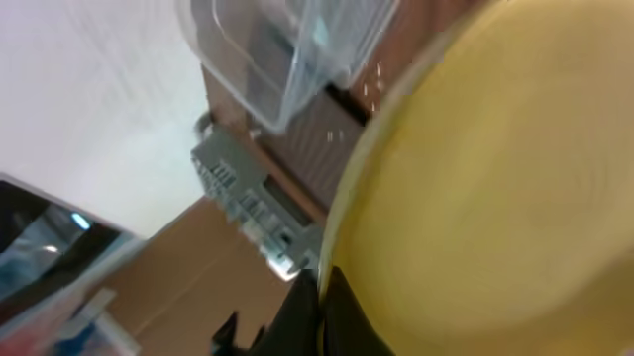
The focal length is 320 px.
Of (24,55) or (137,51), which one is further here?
(137,51)

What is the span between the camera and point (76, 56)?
1.348 feet

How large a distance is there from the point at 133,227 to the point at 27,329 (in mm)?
372

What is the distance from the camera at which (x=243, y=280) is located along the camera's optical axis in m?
1.200

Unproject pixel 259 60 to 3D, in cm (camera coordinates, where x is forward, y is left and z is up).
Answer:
(31.0, 5.3, 11.2)

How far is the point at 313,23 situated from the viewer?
1.007 ft

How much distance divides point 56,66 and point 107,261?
0.803 meters

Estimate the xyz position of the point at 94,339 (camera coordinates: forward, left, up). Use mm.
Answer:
(1007, 695, -517)

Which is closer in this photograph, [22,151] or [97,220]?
[22,151]

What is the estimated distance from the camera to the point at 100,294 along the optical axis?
3.412 ft

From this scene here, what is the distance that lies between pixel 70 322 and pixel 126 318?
0.152 meters

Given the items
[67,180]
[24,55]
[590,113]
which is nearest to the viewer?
[590,113]

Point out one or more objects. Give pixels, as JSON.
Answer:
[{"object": "plate", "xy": [496, 178]}]

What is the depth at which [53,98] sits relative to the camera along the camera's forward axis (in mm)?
433

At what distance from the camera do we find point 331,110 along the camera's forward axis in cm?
39.0

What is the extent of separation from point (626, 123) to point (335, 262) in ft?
0.378

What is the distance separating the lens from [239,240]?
1.229 metres

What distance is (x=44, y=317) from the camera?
910mm
